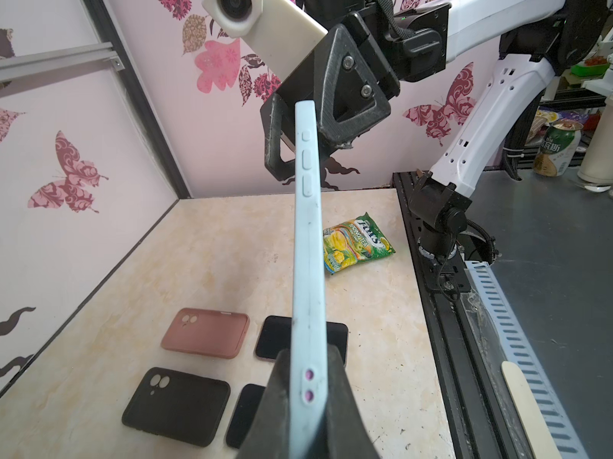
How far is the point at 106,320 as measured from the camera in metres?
0.526

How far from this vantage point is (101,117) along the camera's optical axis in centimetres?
66.6

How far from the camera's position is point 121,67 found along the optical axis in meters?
0.681

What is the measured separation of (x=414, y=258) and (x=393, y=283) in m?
0.076

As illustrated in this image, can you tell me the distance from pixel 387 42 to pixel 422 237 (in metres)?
0.354

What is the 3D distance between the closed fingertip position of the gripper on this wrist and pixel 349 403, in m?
0.031

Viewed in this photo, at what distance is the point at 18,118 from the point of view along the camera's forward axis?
50.0 cm

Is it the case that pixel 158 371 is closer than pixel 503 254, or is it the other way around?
pixel 158 371

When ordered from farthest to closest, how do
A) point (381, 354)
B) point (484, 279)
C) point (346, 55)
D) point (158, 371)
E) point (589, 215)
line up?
point (589, 215) → point (484, 279) → point (158, 371) → point (381, 354) → point (346, 55)

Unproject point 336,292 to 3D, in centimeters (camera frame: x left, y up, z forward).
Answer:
(-5.7, -11.0, 49.1)

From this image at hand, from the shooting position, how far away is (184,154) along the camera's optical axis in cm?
84.2

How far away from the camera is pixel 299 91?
7.65 inches

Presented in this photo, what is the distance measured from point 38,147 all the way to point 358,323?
733mm

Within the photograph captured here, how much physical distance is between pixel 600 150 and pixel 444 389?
2.049 ft

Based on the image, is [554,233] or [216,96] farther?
[216,96]

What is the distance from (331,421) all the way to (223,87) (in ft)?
2.606

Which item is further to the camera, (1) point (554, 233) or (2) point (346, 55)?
(1) point (554, 233)

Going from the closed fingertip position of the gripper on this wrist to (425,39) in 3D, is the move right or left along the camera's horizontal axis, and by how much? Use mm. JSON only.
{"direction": "right", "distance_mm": 116}

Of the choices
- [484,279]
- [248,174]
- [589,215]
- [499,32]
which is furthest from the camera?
[248,174]

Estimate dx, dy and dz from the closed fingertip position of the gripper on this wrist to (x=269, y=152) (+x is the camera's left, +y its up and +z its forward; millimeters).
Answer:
(22, 94, 68)

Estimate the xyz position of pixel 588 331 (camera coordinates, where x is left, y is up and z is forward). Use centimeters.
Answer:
(-39.9, -13.5, 37.4)

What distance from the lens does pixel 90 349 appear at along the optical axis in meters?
0.481

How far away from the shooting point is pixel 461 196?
40.9cm

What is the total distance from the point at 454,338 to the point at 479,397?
75 mm

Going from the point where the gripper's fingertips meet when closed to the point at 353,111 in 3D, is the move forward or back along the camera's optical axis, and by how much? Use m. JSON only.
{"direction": "forward", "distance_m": 0.082}

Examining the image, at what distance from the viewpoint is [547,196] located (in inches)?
23.32

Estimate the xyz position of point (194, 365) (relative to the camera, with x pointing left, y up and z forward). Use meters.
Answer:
(0.184, -0.208, 0.430)
